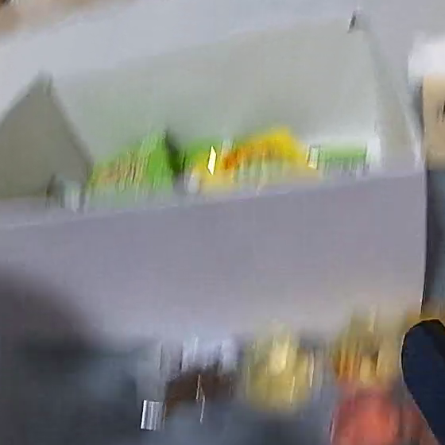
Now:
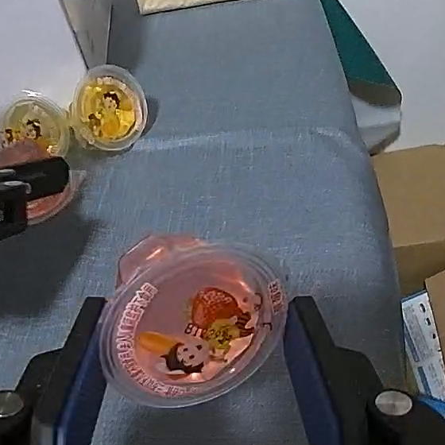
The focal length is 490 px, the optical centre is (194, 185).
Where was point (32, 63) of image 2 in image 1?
[370, 279]
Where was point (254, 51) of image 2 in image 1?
out of view
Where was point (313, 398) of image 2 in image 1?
on the gripper
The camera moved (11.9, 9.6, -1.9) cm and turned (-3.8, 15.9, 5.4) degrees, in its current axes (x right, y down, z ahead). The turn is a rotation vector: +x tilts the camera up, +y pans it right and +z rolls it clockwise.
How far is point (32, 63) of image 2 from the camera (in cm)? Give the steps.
Match in image 1: (370, 279)
Lens distortion: too large to triangulate
Depth by eye ≈ 26.7 cm
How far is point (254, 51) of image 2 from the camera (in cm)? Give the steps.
Match in image 1: out of view, so can't triangulate
Depth by eye ≈ 32.9 cm
